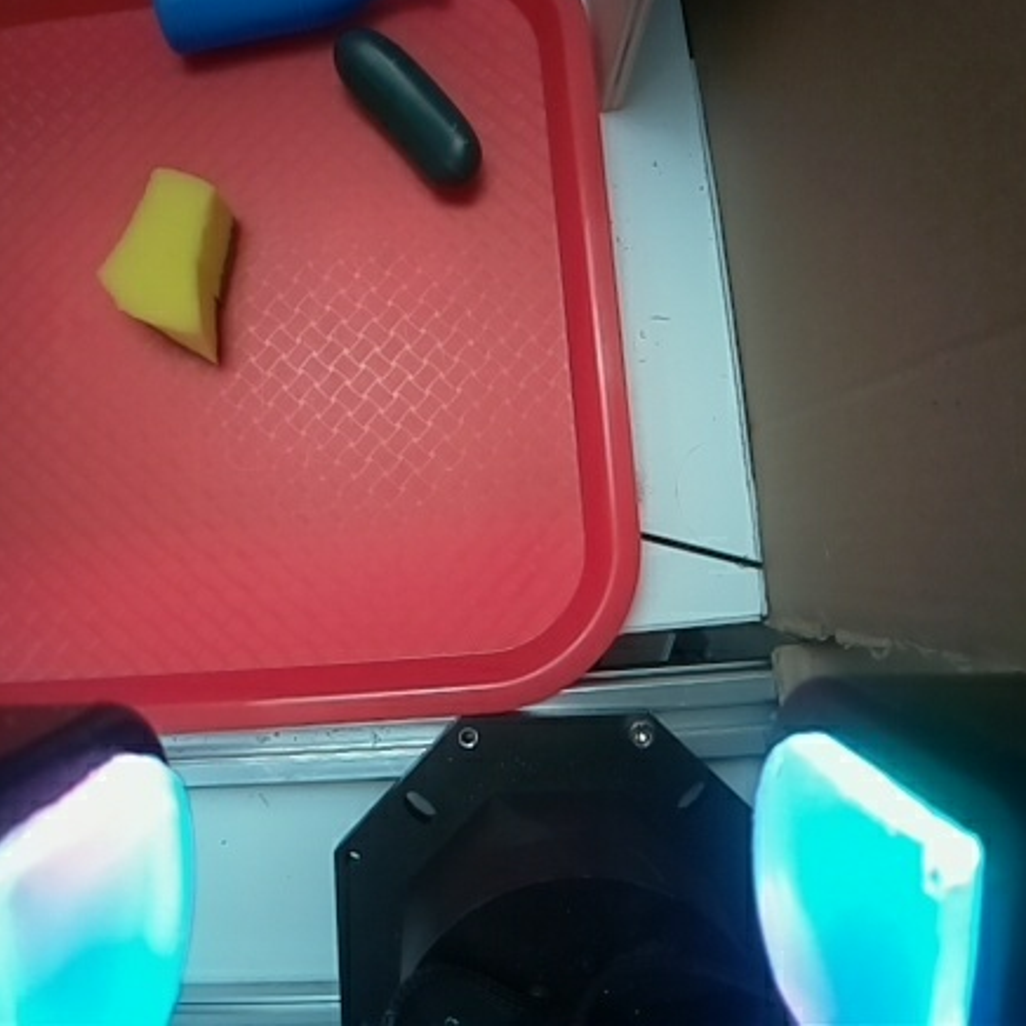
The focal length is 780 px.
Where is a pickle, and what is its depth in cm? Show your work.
Position in the image: (408, 109)
Edges: (341, 34), (471, 177)
Span in pixels = sqrt((471 - 341)^2 + (177 - 34)^2) = 193 px
Real span ≈ 7.6 cm
Depth = focal length * real span / span in pixels = 780 * 7.6 / 193 = 30.7 cm
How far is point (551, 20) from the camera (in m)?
0.307
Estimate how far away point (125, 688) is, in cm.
30.6
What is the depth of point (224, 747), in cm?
30.8
